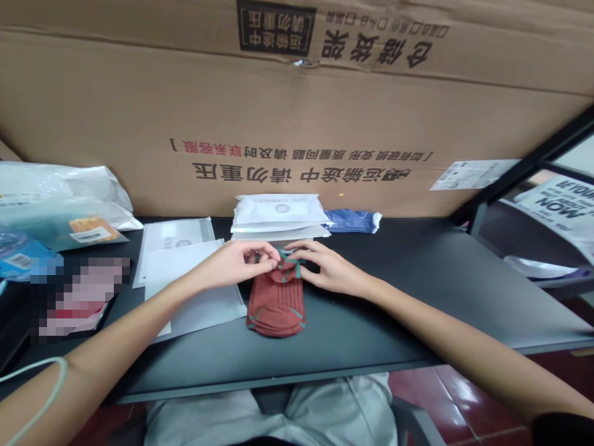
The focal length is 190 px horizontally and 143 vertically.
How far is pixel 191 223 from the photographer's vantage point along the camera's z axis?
44.0 cm

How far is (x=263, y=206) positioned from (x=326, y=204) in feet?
0.636

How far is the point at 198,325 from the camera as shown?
10.42 inches

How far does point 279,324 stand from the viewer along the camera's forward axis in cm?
25.9

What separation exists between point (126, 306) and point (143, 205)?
0.290 metres

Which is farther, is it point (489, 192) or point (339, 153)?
point (489, 192)

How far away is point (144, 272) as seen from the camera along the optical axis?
0.317 meters

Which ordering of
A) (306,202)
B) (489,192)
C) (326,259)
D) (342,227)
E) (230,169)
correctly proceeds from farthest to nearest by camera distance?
(489,192) > (342,227) > (306,202) > (230,169) > (326,259)

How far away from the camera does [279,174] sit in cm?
38.8

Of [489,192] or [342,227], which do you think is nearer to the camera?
[342,227]

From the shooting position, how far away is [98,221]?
1.057 feet

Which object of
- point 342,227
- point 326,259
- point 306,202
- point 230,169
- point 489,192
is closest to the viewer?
point 326,259

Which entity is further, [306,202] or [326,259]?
[306,202]

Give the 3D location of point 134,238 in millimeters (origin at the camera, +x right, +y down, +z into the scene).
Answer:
(-344, 44, 381)

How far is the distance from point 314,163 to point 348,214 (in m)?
0.213

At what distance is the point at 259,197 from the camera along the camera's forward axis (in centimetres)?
40.4

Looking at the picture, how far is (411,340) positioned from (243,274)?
11.24 inches

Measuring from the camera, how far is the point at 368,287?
298 millimetres

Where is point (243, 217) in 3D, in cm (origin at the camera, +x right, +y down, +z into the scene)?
(-10.6, -1.6, 37.2)

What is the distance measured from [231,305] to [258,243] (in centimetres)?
13.4

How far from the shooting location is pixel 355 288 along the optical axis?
0.300 meters

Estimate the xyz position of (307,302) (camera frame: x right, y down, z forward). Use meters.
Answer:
(0.018, 0.178, 0.331)

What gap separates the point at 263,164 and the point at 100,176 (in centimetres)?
29.6
